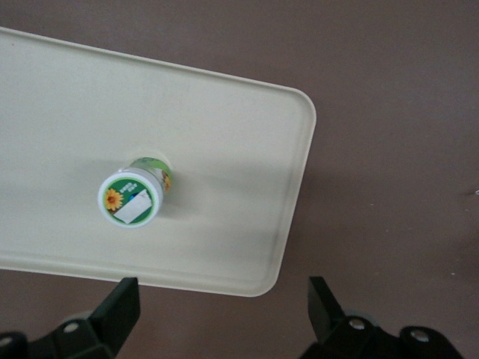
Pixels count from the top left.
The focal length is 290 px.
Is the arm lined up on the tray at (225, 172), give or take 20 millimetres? Nope
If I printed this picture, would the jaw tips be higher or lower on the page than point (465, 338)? Higher
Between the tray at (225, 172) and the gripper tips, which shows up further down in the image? The gripper tips
